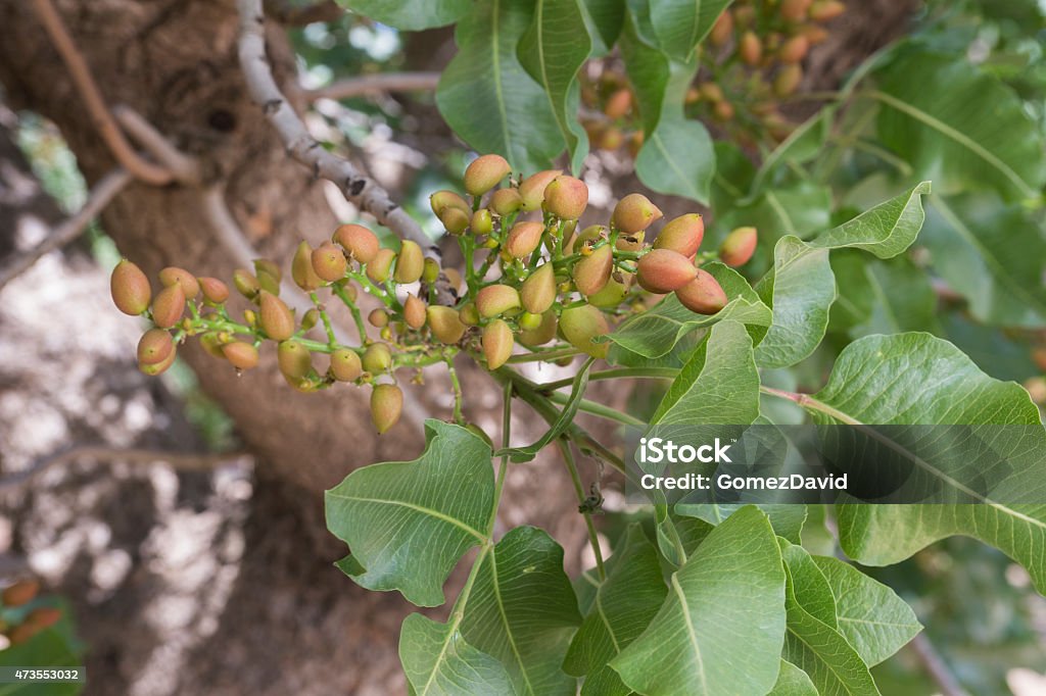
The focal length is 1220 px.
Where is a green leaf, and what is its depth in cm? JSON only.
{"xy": [416, 514], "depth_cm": 38.3}
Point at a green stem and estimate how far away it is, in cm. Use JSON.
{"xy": [581, 502], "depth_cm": 41.4}
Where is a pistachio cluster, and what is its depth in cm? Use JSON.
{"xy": [483, 311], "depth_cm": 38.4}
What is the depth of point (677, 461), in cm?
38.8
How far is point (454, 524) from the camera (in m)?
0.392
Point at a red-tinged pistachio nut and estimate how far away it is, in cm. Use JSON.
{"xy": [664, 270], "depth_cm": 37.0}
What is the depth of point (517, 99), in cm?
49.2
